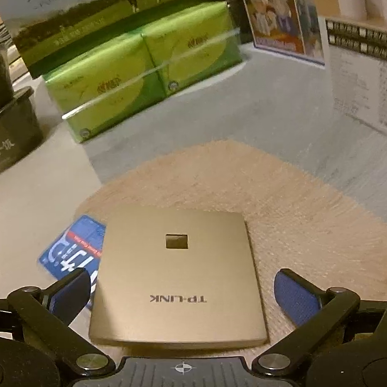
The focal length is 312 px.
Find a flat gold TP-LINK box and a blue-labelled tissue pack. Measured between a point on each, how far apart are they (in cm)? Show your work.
Flat gold TP-LINK box: pixel (177, 276), depth ≈ 16.0 cm
Blue-labelled tissue pack: pixel (76, 253), depth ≈ 18.6 cm
Gap in the image plane ≈ 6.5 cm
Depth gap = 18.6 − 16.0 = 2.6 cm
Straight-line distance = √(gap in the image plane² + depth gap²) = √(6.5² + 2.6²) = 7.0 cm
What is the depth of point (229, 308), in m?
0.15
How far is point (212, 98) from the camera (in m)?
0.35
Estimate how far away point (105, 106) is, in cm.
36.2
